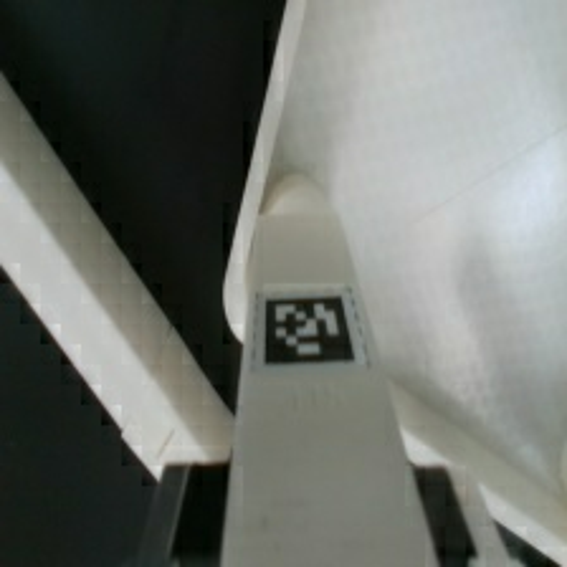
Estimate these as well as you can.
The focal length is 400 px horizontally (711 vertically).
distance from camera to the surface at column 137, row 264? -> 19.1 cm
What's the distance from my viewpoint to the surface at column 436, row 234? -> 18.5 cm
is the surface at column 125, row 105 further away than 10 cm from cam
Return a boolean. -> true
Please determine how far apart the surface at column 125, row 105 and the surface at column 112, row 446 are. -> 10.1 cm
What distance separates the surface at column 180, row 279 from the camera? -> 19.2 cm
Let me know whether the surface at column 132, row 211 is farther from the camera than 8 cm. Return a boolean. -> true
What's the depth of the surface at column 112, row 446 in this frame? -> 21.0 cm
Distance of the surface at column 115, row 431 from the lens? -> 20.9 cm
